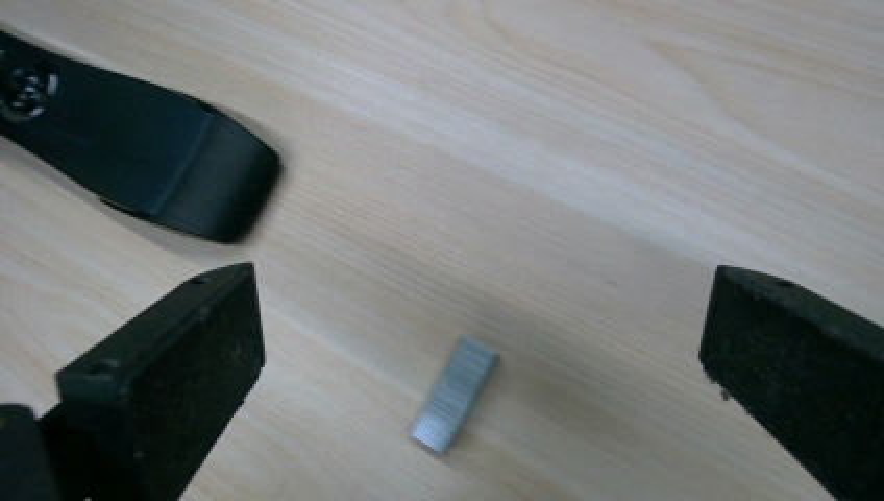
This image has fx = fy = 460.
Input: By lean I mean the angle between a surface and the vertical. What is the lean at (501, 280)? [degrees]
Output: 90 degrees
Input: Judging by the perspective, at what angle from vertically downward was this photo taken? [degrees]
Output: 16 degrees
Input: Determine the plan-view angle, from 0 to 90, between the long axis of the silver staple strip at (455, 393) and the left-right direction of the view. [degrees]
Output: 61 degrees
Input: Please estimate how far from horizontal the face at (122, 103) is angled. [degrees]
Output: 1 degree
